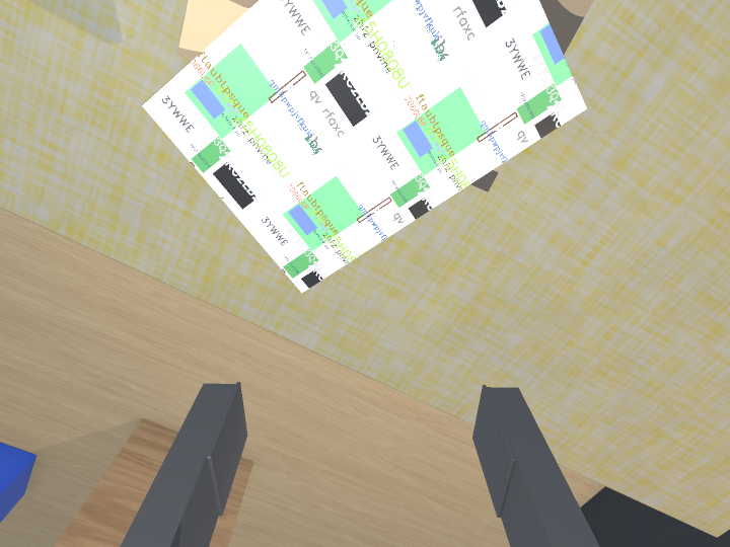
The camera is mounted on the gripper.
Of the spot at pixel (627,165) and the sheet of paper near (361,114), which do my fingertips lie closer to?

The sheet of paper near (361,114).

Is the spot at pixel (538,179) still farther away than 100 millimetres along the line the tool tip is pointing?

Yes.

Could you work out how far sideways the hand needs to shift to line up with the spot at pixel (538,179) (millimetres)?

Right by 156 millimetres.

